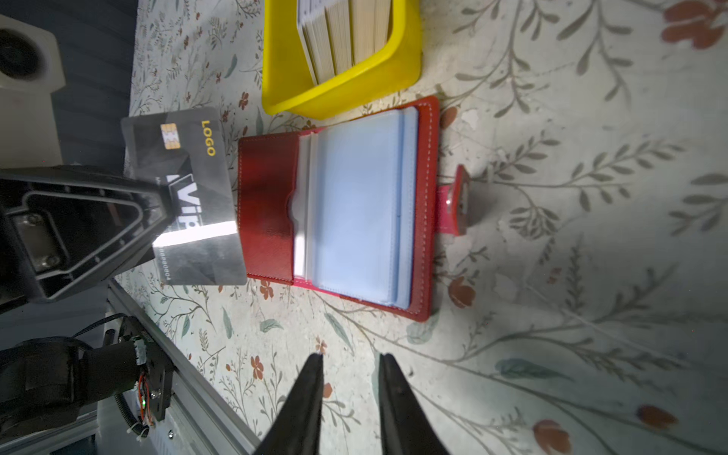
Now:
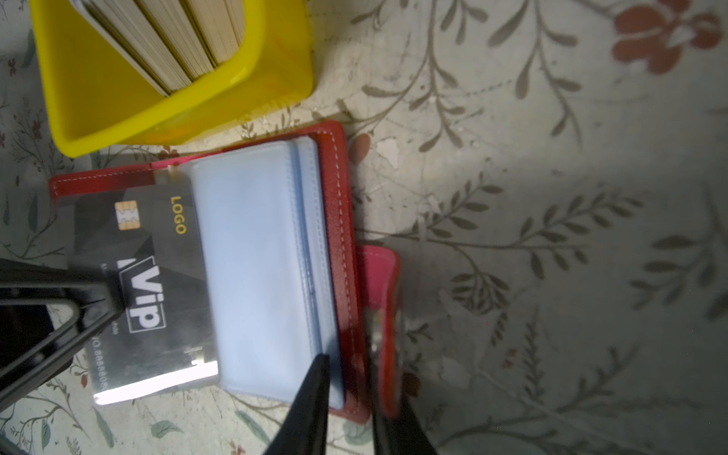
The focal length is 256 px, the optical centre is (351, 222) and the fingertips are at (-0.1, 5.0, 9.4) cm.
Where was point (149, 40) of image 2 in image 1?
[324, 50]
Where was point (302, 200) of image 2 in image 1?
[402, 153]
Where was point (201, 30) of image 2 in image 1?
[353, 43]
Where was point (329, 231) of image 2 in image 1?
[418, 175]
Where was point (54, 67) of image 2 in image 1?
[271, 64]
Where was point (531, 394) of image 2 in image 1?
[570, 306]
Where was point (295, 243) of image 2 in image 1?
[392, 183]
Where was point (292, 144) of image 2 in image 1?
[401, 112]
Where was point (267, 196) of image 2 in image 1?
[377, 150]
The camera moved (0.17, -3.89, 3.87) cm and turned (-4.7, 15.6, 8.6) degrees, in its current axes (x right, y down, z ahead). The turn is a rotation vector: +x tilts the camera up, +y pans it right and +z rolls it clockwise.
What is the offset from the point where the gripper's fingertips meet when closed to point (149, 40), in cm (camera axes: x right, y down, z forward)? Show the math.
In image 1: (324, 50)
Lens distortion: small
Corrected for the turn = (324, 50) rotated by (4.7, -15.6, -8.6) degrees = (213, 13)
Disparity in x = 213 - 149 = 64 px
Pixels from centre = 213 - 351 = -138 px
Depth = (focal length · move right - pixels from centre · move ahead) / disparity = (256 · 0.17 - (-138) · 3.87) / 64 = (43.52 - (-534.06)) / 64 = 577.58 / 64 = 9.0 cm
Right of the camera ≈ -7.2 cm
Down from the camera ≈ -6.0 cm
Offset = (right, down, depth) - fingertips = (-7.2, -6.0, 9.0) - (-0.1, 5.0, 9.4) = (-7.1, -11.0, -0.4) cm
Would the fingertips close on that exact spot? no
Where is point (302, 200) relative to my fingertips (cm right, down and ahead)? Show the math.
In image 1: (402, 153)
Lens distortion: small
Corrected for the turn = (402, 153) rotated by (4.7, -15.6, -8.6) degrees = (320, 129)
Disparity in y = 129 - 200 = -71 px
Pixels from centre = 129 - 222 = -93 px
Depth = (focal length · move down - pixels from centre · move ahead) / disparity = (256 · (-3.89) - (-93) · 3.87) / (-71) = (-995.84 - (-359.91)) / (-71) = -635.93 / (-71) = 9.0 cm
Right of the camera = (x - centre x) · depth / focal length = (302 - 351) · 9.0 / 256 = -1.7 cm
Down from the camera = (y - centre y) · depth / focal length = (200 - 222) · 9.0 / 256 = -0.8 cm
Offset = (right, down, depth) - fingertips = (-1.7, -0.8, 9.0) - (-0.1, 5.0, 9.4) = (-1.6, -5.8, -0.4) cm
Would the fingertips close on that exact spot? no
